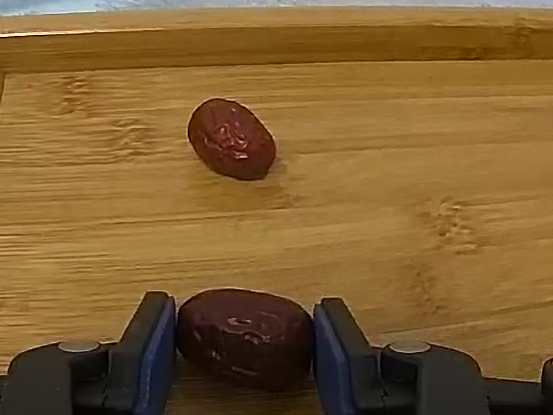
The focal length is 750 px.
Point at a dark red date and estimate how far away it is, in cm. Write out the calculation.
Position in the image: (243, 336)
Opposite edges: (235, 381), (253, 291)
Apparent size = √((253 − 235)² + (381 − 291)²) = 92 px
Real size ≈ 2.0 cm
Distance = focal length × real size ÷ apparent size = 750 × 2.0 ÷ 92 = 16.3 cm
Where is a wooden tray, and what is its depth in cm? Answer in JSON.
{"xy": [514, 188], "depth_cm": 21.9}
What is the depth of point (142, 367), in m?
0.111
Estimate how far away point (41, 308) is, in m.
0.178
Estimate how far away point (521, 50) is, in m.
0.267
